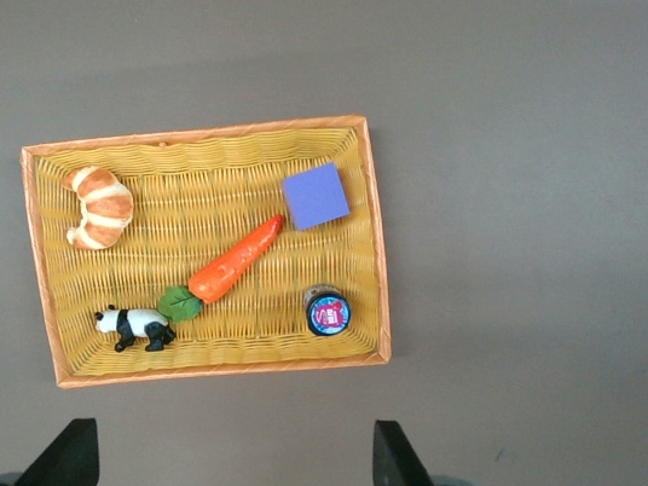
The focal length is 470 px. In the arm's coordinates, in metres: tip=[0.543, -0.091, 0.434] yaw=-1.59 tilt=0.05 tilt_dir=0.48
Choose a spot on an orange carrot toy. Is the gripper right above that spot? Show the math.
Orange carrot toy: at (181, 302)
Going straight down, the gripper lands at: (265, 303)
Error right in the image ≈ -0.098 m
Error up in the image ≈ 0.007 m
Image right, in the arm's axes = (cos(yaw), sin(yaw)) = (cos(-1.59), sin(-1.59)) = (-0.019, -1.000)
Image up, in the arm's axes = (-sin(yaw), cos(yaw)) = (1.000, -0.019)
Move = error right * image right + error up * image up = -0.098 * (-0.019, -1.000) + 0.007 * (1.000, -0.019) = (0.009, 0.098) m
New position = tip + move = (0.543, -0.091) + (0.009, 0.098) = (0.552, 0.007) m
Distance to move = sqrt(0.009^2 + 0.098^2) = 0.098 m
Lined up (within 0.02 m)? 0.098 >= 0.02, so no
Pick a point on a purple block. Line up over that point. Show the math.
Purple block: at (313, 192)
Going straight down, the gripper lands at: (265, 303)
Error right in the image ≈ 0.058 m
Error up in the image ≈ 0.131 m
Image right, in the arm's axes = (cos(yaw), sin(yaw)) = (cos(-1.59), sin(-1.59)) = (-0.019, -1.000)
Image up, in the arm's axes = (-sin(yaw), cos(yaw)) = (1.000, -0.019)
Move = error right * image right + error up * image up = 0.058 * (-0.019, -1.000) + 0.131 * (1.000, -0.019) = (0.130, -0.060) m
New position = tip + move = (0.543, -0.091) + (0.130, -0.060) = (0.673, -0.151) m
Distance to move = sqrt(0.130^2 + (-0.060)^2) = 0.143 m
Lined up already (within 0.02 m)? 0.143 >= 0.02, so no
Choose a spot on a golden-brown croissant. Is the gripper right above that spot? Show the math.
Golden-brown croissant: at (104, 196)
Going straight down, the gripper lands at: (265, 303)
Error right in the image ≈ -0.181 m
Error up in the image ≈ 0.135 m
Image right, in the arm's axes = (cos(yaw), sin(yaw)) = (cos(-1.59), sin(-1.59)) = (-0.019, -1.000)
Image up, in the arm's axes = (-sin(yaw), cos(yaw)) = (1.000, -0.019)
Move = error right * image right + error up * image up = -0.181 * (-0.019, -1.000) + 0.135 * (1.000, -0.019) = (0.138, 0.178) m
New position = tip + move = (0.543, -0.091) + (0.138, 0.178) = (0.681, 0.087) m
Distance to move = sqrt(0.138^2 + 0.178^2) = 0.225 m
Lined up (within 0.02 m)? 0.225 >= 0.02, so no
